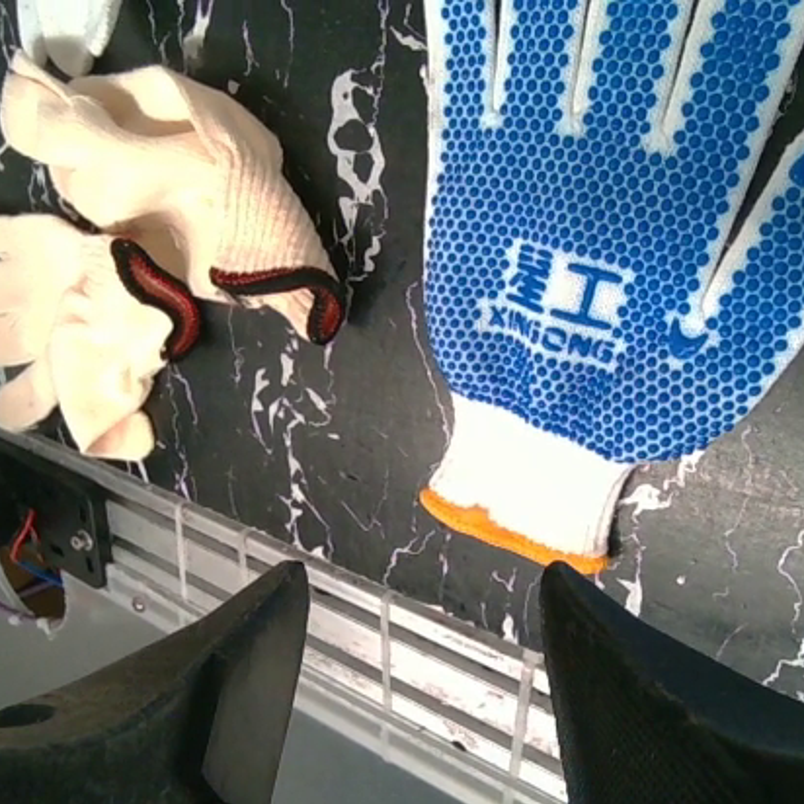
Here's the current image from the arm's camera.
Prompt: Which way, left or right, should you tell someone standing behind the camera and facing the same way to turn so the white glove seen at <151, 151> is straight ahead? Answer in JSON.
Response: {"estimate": "left"}

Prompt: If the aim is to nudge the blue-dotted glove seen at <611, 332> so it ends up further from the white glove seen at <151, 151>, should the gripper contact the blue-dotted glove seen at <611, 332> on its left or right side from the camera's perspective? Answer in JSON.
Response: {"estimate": "left"}

